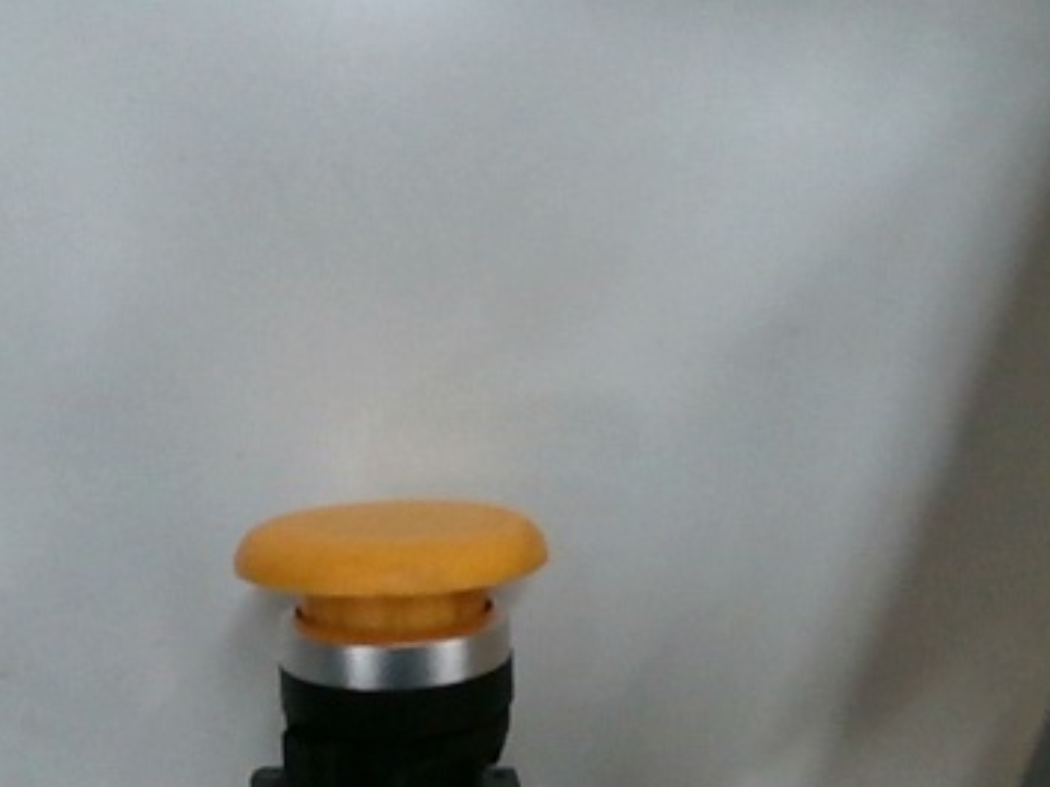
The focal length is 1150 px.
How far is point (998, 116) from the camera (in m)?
0.184
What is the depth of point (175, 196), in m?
0.182
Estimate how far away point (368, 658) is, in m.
0.134
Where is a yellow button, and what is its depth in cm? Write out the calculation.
Location: (385, 572)
Endpoints: (238, 571), (527, 571)
Span in pixels = 527 - 238 = 289 px
Physical span ~ 3.5 cm
Depth = focal length * physical span / span in pixels = 1150 * 3.5 / 289 = 13.9 cm
